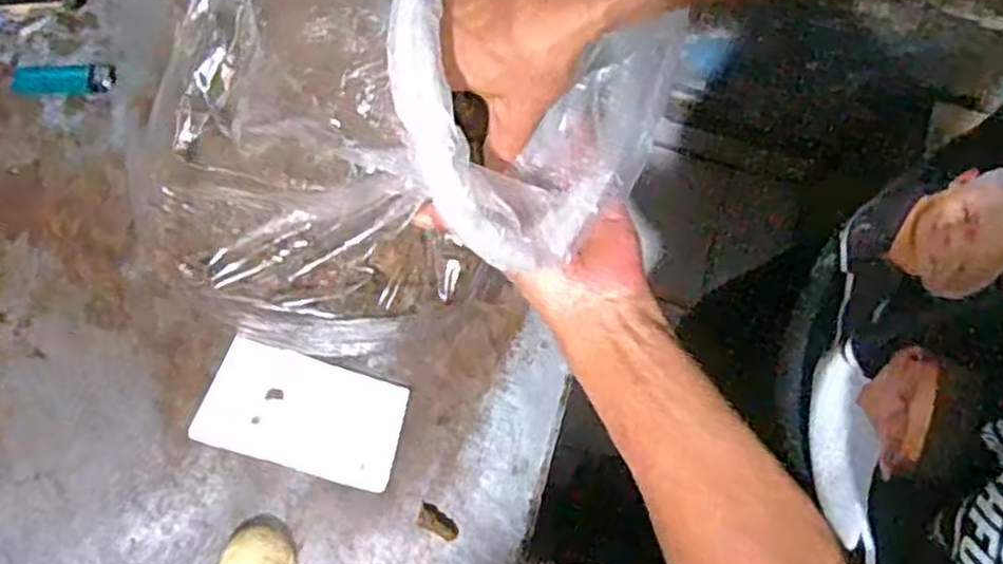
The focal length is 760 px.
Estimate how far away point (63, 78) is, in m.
0.66
